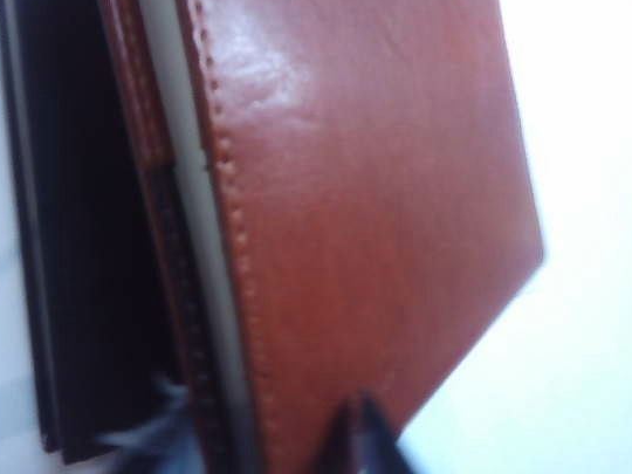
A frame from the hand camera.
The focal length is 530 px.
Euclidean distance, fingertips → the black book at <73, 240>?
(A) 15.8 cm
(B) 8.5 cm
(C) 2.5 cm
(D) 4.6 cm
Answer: B
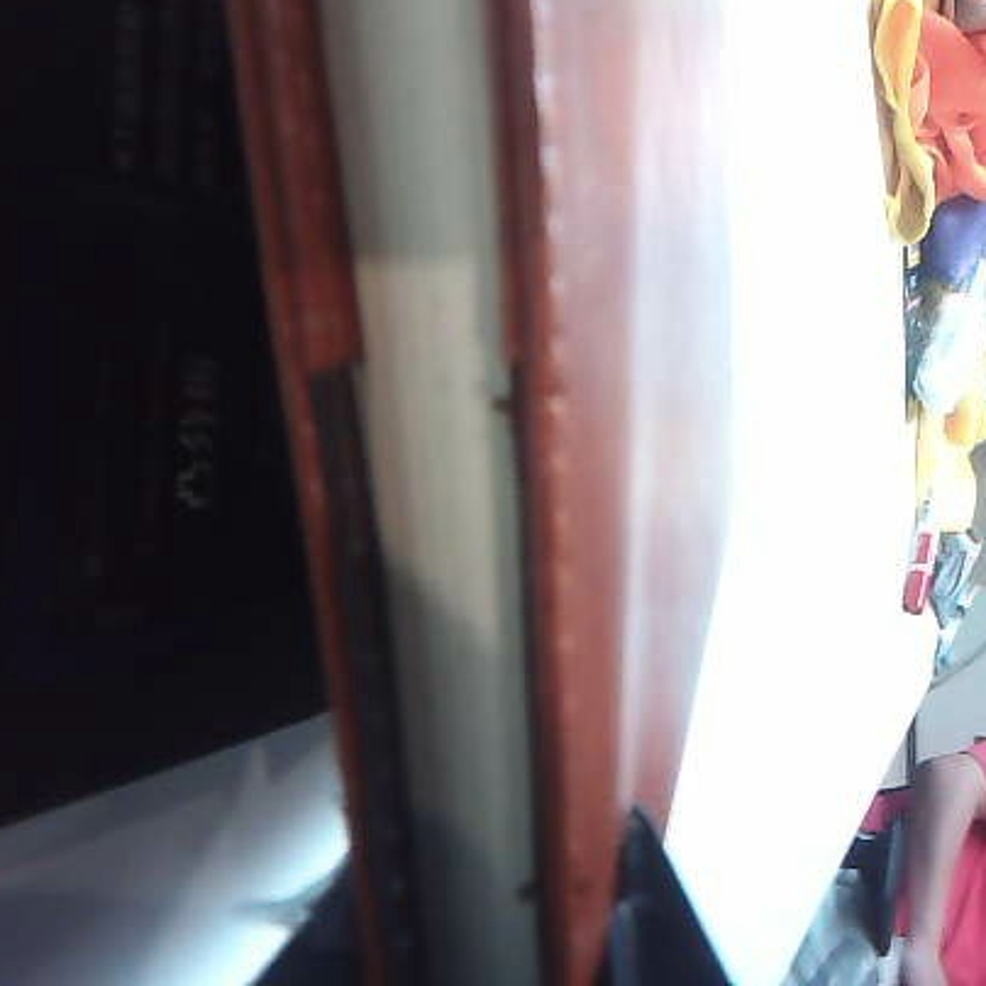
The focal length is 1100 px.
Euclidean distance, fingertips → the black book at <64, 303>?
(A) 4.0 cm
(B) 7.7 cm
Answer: B
